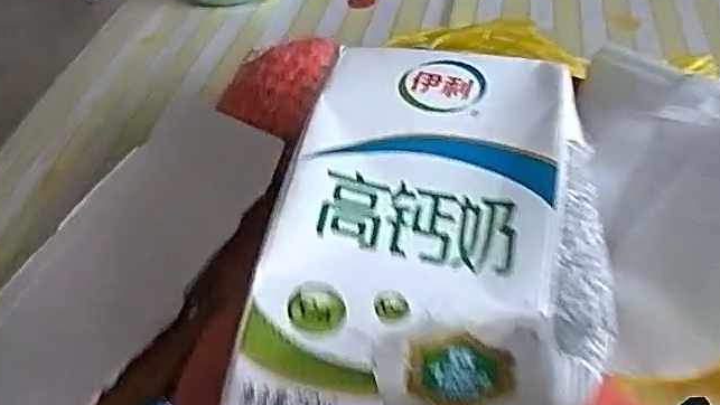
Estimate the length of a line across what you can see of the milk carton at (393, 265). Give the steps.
Real span ≈ 7.6 cm
Edges: (264, 242), (611, 304)
Span in the image = √((611 − 264)² + (304 − 242)²) = 352 px
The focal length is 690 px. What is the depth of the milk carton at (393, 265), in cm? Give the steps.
Distance from the camera = focal length × real span / span in the image = 690 × 7.6 / 352 = 14.9 cm
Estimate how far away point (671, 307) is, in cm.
15.5
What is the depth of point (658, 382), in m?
0.192
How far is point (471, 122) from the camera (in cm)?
16.4
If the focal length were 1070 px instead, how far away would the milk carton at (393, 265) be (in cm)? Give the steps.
Distance from the camera = focal length × real span / span in the image = 1070 × 7.6 / 352 = 23.1 cm
